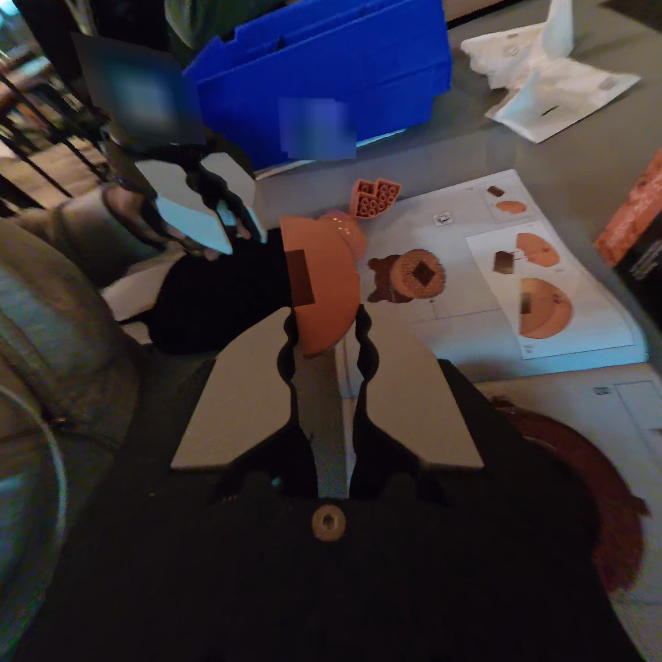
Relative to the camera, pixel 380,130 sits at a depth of 12.9 in.
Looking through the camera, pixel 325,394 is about 7.9 in away.
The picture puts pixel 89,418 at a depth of 8.1 in.
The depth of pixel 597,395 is 6.1 in.
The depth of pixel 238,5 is 21.5 in.
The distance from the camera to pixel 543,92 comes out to 11.1 in.
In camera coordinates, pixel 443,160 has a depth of 11.5 in.
